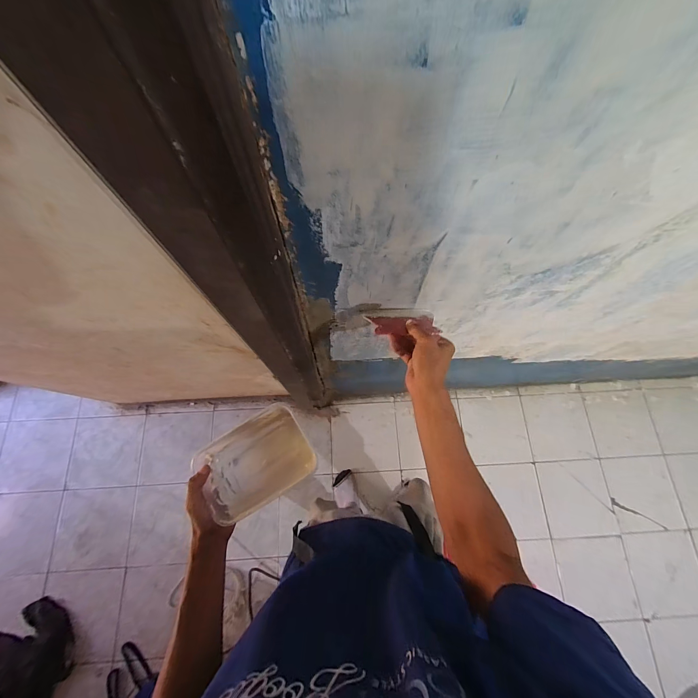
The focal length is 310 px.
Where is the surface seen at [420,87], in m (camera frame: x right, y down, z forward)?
(0.050, -0.184, 0.220)

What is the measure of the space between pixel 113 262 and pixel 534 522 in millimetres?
1720

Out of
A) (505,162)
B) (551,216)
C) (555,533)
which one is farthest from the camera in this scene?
(555,533)

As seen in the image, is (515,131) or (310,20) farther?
(515,131)

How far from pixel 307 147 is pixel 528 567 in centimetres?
173.8

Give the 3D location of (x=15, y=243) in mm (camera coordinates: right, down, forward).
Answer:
(-389, -123, 365)

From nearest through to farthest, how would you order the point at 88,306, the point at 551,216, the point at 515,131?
the point at 515,131 → the point at 551,216 → the point at 88,306

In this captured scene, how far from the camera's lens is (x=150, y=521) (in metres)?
1.344

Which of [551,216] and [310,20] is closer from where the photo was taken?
[310,20]

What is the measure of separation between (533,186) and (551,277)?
228mm

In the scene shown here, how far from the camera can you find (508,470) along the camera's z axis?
1.450 metres

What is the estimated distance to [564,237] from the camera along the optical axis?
391 mm

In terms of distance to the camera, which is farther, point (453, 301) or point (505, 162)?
point (453, 301)

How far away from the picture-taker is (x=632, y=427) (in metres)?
1.467

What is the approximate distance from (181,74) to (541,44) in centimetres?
22.1

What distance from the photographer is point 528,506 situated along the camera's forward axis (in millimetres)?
1398

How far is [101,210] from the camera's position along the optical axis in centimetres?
32.8

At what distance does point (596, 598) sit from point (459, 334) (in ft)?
4.602

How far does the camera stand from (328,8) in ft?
0.585

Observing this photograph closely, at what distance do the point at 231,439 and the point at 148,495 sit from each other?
1182 mm

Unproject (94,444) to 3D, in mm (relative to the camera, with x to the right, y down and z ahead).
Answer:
(-1163, 436, 1433)

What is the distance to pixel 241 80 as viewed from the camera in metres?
0.209

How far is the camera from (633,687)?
10.21 inches
